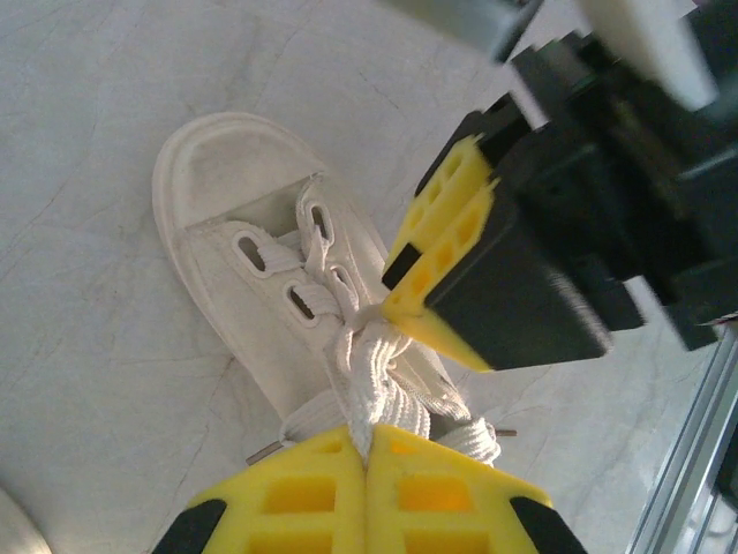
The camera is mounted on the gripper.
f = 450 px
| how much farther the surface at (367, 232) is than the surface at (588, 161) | 0.129 metres |
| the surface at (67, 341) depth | 0.216 metres |
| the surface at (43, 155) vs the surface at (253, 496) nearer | the surface at (253, 496) |
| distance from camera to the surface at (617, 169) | 0.101 metres |
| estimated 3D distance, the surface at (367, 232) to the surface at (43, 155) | 0.167 metres |
